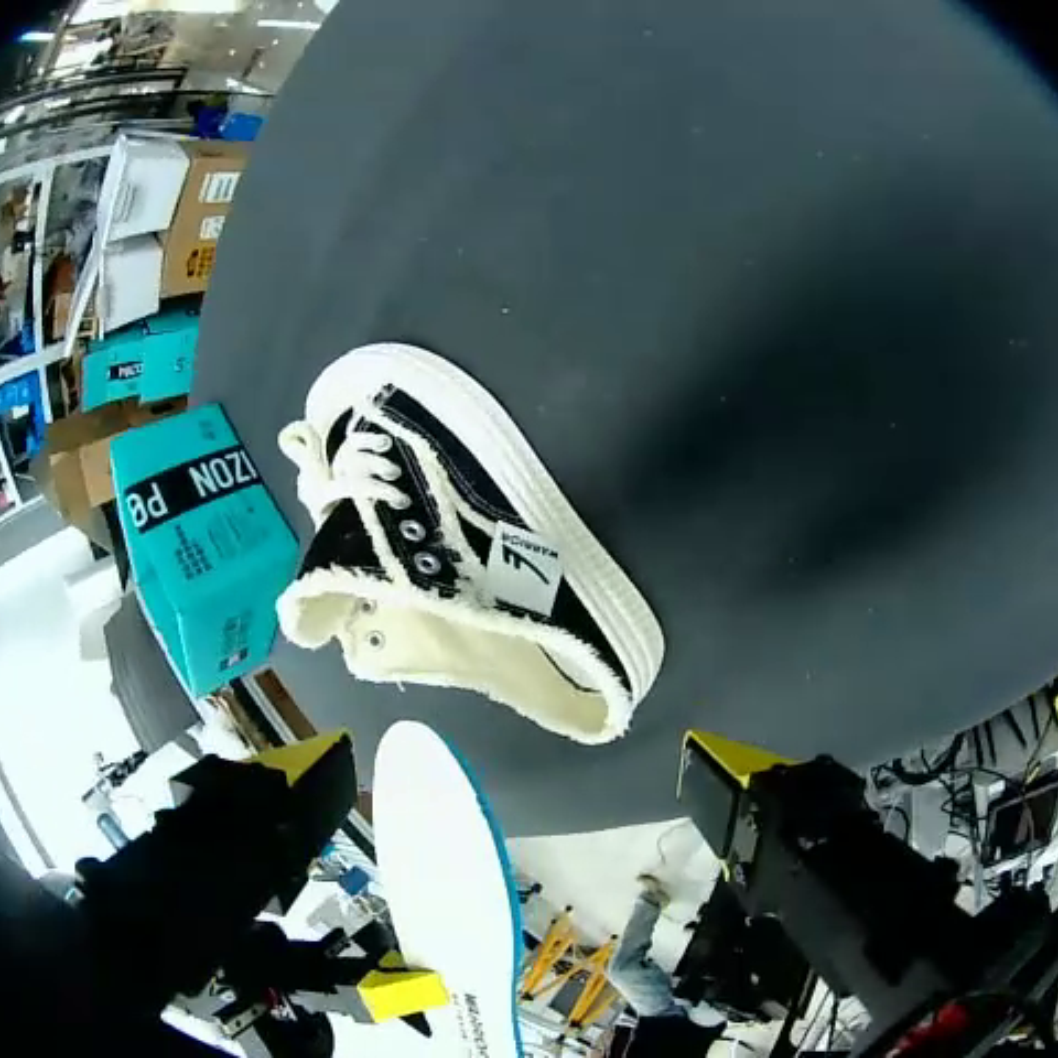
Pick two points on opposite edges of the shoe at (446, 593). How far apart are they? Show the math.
Real size ≈ 13.7 cm
Edge pixels: (400, 681), (528, 442)
Size in the image = √((528 - 400)² + (681 - 442)²) = 271 px
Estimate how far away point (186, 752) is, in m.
2.199
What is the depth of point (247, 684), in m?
1.182
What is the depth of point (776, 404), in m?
0.155
